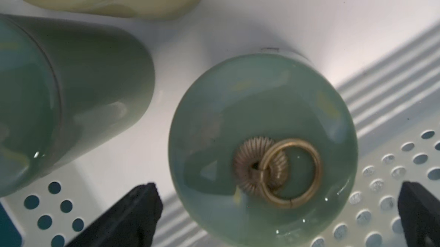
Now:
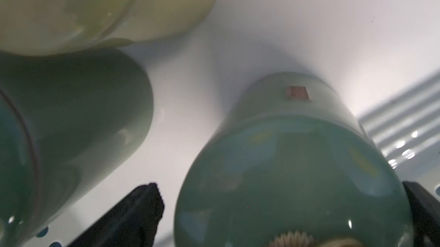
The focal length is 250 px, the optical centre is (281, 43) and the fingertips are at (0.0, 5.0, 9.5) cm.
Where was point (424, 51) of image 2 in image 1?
[391, 27]
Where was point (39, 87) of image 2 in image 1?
[62, 51]
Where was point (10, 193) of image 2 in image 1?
[38, 131]
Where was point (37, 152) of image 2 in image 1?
[62, 98]
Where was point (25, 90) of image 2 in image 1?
[53, 51]
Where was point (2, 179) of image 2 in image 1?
[32, 119]
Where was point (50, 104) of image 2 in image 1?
[69, 66]
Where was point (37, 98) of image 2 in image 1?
[61, 59]
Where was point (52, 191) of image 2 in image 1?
[66, 137]
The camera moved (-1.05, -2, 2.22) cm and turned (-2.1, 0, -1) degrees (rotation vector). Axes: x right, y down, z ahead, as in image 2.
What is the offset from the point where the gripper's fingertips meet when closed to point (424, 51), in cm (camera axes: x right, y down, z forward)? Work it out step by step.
In image 1: (391, 27)
Lens distortion: small
With the camera's turn undone = (391, 27) rotated by (2.1, 0, 1) degrees = (392, 20)
Shift in x = 392 - 424 = -32 px
Pixels from centre = 392 - 281 = 111 px
Depth = (focal length * move right - pixels from centre * move ahead) / shift = (250 * (-1.05) - 111 * 2.22) / (-32) = (-262.5 - 246.42) / (-32) = -508.92 / (-32) = 15.9 cm
Right of the camera = (x - centre x) * depth / focal length = (424 - 281) * 15.9 / 250 = 9.1 cm
Down from the camera = (y - centre y) * depth / focal length = (51 - 43) * 15.9 / 250 = 0.5 cm
From the fingertips = (right, down, depth) - fingertips = (9.1, 0.5, 15.9) - (0.0, 5.0, 9.5) = (9.1, -4.5, 6.4) cm
Would closing now pinch that exact spot? no
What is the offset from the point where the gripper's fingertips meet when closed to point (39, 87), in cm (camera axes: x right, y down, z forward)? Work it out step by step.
In image 1: (62, 51)
Lens distortion: small
With the camera's turn undone = (62, 51) rotated by (2.1, 0, 1) degrees = (62, 38)
Shift in y = 38 - 87 = -49 px
Pixels from centre = 38 - 43 = -5 px
Depth = (focal length * move down - pixels from centre * move ahead) / shift = (250 * (-2) - (-5) * 2.22) / (-49) = (-500 - (-11.1)) / (-49) = -488.9 / (-49) = 10.0 cm
Right of the camera ~ -9.7 cm
Down from the camera ~ 1.6 cm
From the fingertips = (right, down, depth) - fingertips = (-9.7, 1.6, 10.0) - (0.0, 5.0, 9.5) = (-9.7, -3.4, 0.5) cm
Would closing now pinch that exact spot? no
